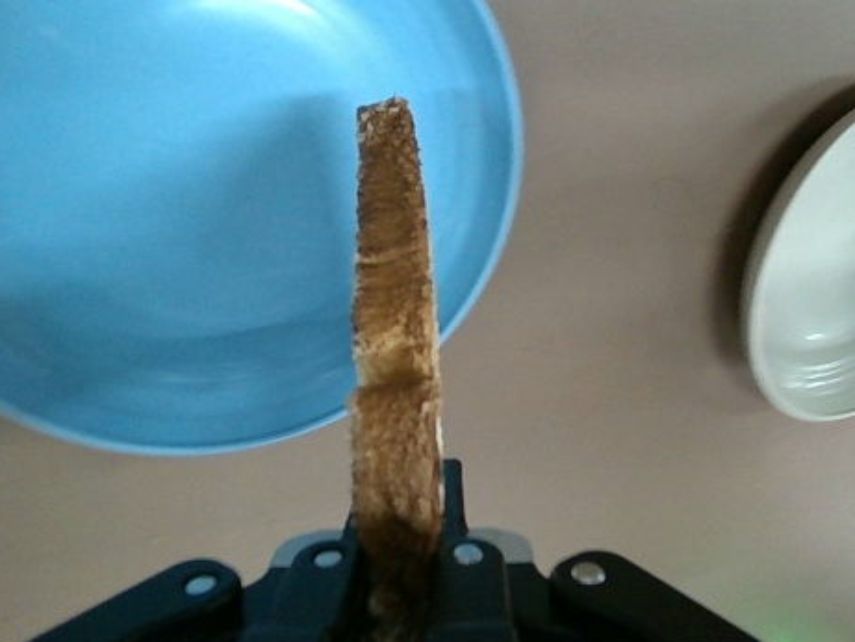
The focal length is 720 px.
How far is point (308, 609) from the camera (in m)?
0.101
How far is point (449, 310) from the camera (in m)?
0.281
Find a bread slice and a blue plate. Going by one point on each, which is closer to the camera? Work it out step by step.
Bread slice: at (394, 314), depth ≈ 12.8 cm
Blue plate: at (127, 47), depth ≈ 21.7 cm
Comparison: 12.8 < 21.7
Answer: bread slice
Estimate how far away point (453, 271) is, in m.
0.282
